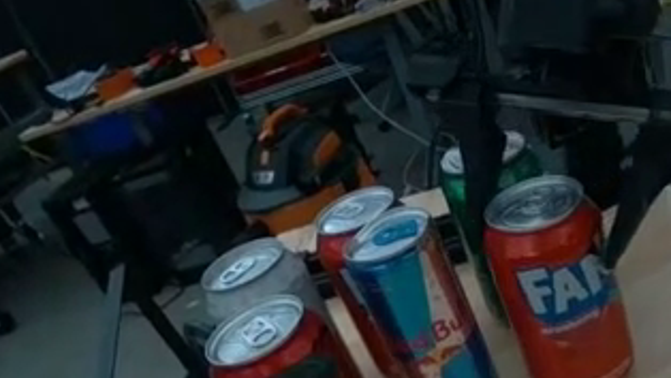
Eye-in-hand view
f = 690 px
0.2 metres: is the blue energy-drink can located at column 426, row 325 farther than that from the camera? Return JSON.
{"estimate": true}
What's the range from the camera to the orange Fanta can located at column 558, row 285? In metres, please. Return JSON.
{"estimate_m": 0.343}
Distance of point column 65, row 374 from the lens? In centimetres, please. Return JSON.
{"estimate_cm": 287.5}
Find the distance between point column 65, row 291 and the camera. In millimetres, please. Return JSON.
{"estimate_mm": 3664}
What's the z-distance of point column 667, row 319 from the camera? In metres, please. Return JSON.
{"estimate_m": 0.410}
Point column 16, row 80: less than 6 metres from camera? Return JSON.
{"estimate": true}
